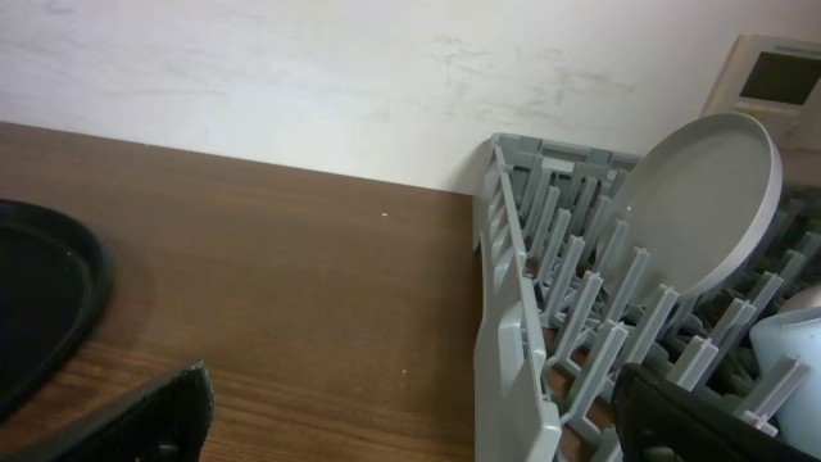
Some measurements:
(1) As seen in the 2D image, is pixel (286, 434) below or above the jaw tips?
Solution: Below
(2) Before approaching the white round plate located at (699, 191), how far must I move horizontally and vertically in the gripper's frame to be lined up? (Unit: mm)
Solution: Right 257 mm, down 50 mm
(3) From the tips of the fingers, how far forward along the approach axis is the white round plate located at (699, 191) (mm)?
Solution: 276 mm
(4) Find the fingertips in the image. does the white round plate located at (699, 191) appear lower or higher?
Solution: Higher
